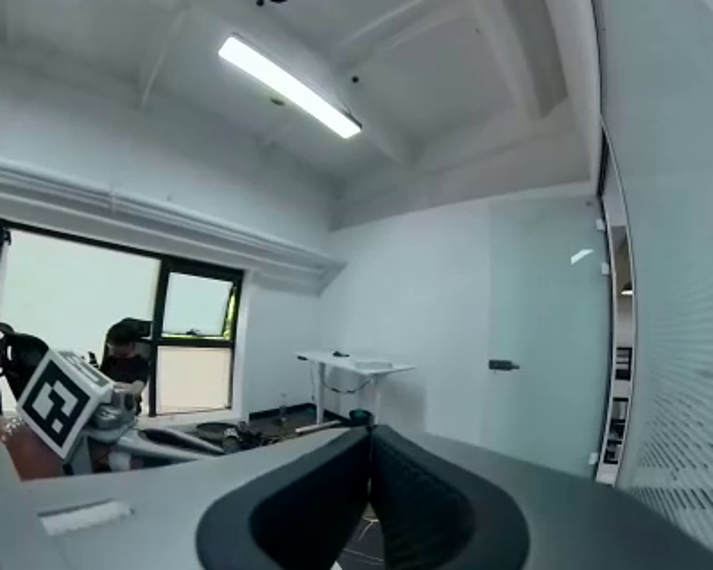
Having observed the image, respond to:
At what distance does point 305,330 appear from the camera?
12.290ft

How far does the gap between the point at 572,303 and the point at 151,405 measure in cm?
416.6

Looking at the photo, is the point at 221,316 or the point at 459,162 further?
the point at 221,316

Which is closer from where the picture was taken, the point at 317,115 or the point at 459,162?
the point at 317,115

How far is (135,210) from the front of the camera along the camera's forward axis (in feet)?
6.37

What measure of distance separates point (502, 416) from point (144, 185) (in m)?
3.80

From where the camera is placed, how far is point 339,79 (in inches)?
85.59

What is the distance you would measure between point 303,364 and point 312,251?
1.59 metres

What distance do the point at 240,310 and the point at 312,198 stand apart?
1.80 m

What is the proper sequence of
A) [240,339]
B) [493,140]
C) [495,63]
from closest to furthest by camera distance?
1. [495,63]
2. [493,140]
3. [240,339]

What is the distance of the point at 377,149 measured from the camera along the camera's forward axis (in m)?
3.29

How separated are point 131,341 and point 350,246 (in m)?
2.66

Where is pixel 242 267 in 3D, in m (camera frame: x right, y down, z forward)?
(-1.357, -0.208, 3.142)

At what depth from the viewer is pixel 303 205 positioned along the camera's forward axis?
11.890 ft

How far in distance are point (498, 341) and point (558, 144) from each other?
6.552ft

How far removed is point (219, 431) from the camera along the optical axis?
8.098 ft

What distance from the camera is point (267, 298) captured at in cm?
337.1

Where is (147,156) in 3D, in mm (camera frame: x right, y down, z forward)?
(-2066, -1271, 2216)

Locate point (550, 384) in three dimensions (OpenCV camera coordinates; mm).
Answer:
(1439, 735, 1666)

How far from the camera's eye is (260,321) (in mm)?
3289

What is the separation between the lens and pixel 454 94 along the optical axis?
2.36m

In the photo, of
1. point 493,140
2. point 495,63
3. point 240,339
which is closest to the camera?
point 495,63

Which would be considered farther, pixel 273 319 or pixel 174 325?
pixel 273 319
